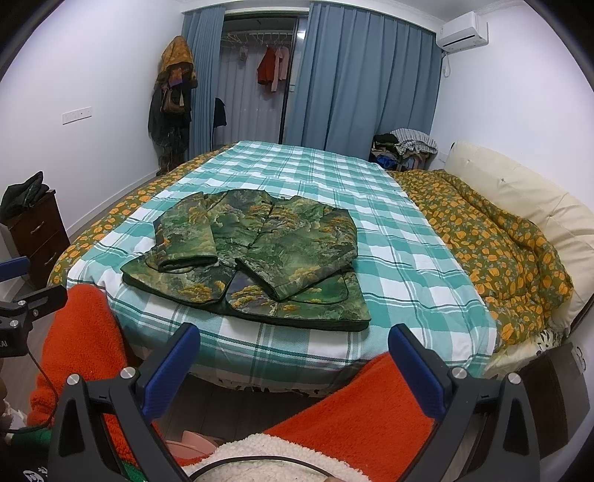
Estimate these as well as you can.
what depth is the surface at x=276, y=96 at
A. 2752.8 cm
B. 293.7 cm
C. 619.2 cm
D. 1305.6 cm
B. 293.7 cm
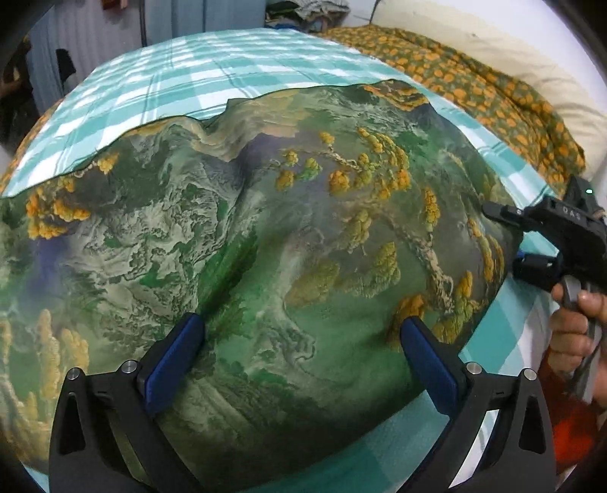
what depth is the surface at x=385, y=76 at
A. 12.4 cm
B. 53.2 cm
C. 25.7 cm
B. 53.2 cm
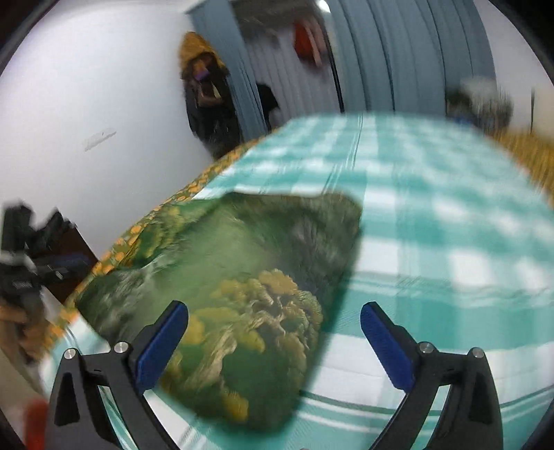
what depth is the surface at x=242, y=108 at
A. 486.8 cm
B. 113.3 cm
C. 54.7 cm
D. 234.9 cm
D. 234.9 cm
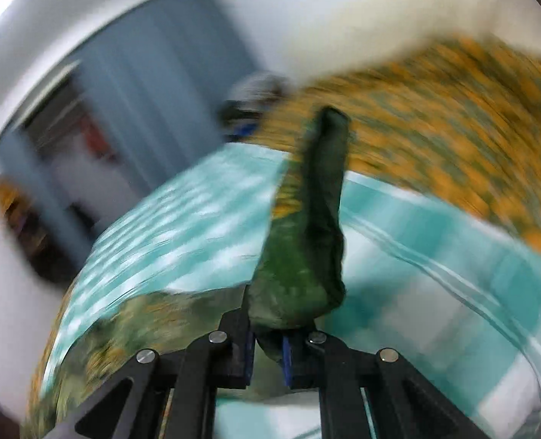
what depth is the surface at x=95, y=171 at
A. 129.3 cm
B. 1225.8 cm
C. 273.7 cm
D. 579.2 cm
C. 273.7 cm
